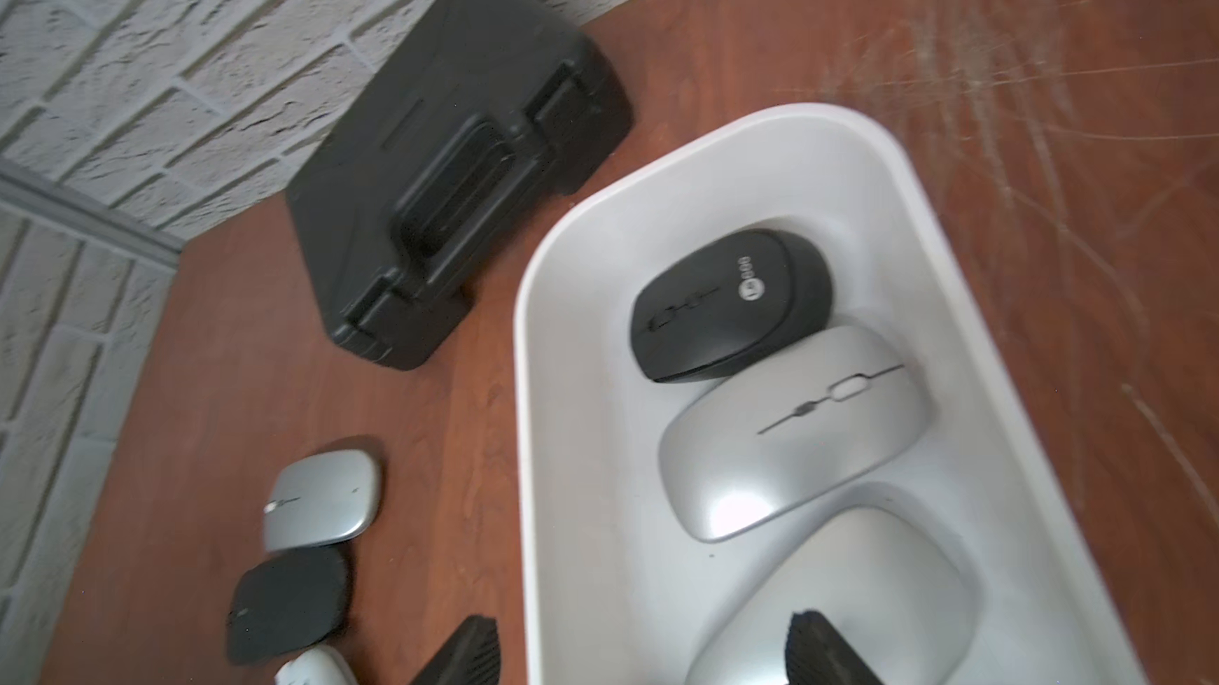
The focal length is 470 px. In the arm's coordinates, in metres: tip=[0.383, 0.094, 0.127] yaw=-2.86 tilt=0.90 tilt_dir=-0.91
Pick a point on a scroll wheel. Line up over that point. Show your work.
Scroll wheel: at (852, 386)
Where the gripper would land: (756, 606)
Error right in the image ≈ 0.044 m
Error up in the image ≈ 0.075 m
Image right, in the arm's axes = (cos(yaw), sin(yaw)) = (cos(-2.86), sin(-2.86)) = (-0.961, -0.278)
Image up, in the arm's axes = (-sin(yaw), cos(yaw)) = (0.278, -0.961)
Move = error right · image right + error up · image up = 0.044 · (-0.961, -0.278) + 0.075 · (0.278, -0.961) = (-0.021, -0.084) m
Goal = tip + move = (0.383, 0.094) + (-0.021, -0.084) = (0.362, 0.010) m
Length of the move = √((-0.021)² + (-0.084)²) = 0.087 m
Lined up to begin with (within 0.02 m)? 0.087 ≥ 0.02, so no
